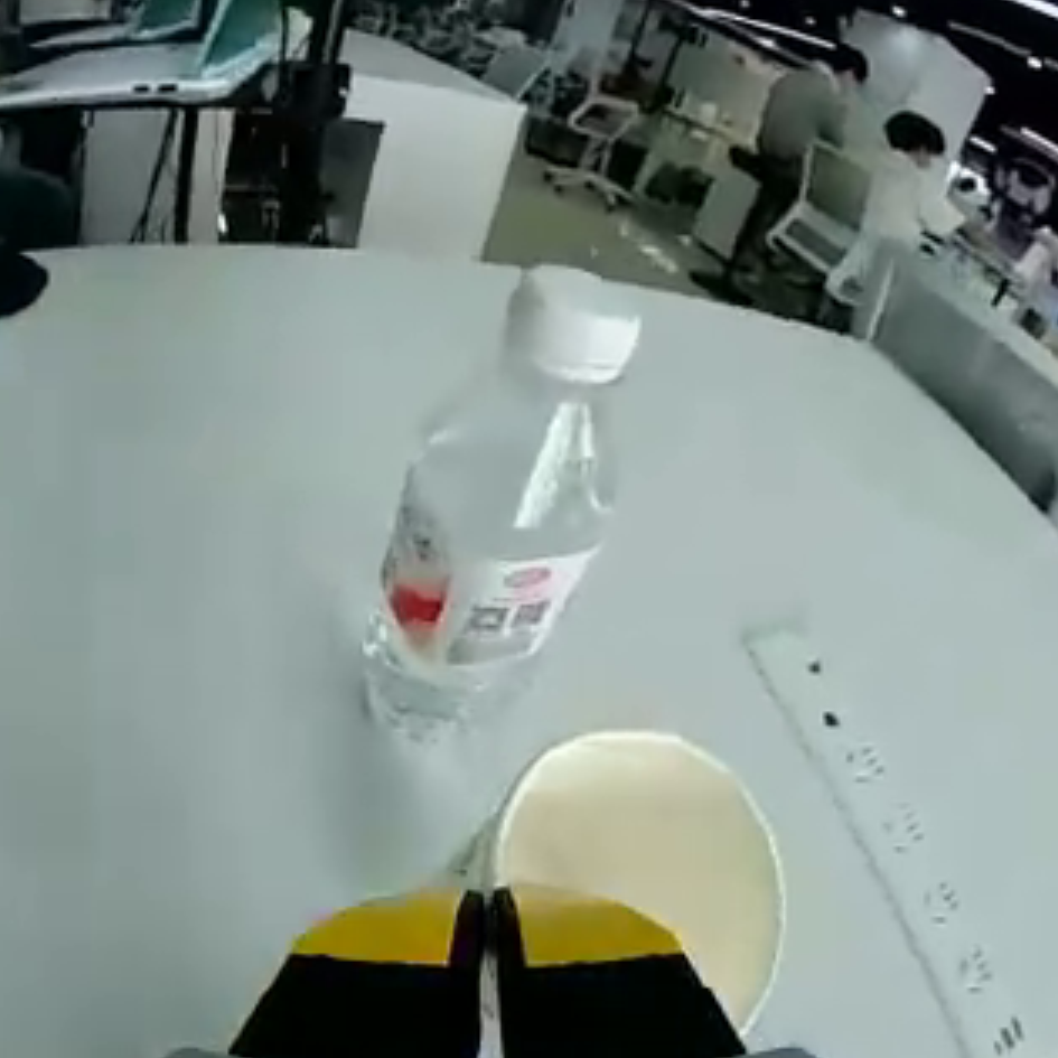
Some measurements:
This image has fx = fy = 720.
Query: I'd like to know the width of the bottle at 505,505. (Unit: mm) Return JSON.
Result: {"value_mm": 59}
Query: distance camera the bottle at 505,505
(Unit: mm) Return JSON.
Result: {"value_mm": 194}
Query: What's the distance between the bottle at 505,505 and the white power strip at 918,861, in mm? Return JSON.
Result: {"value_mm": 289}
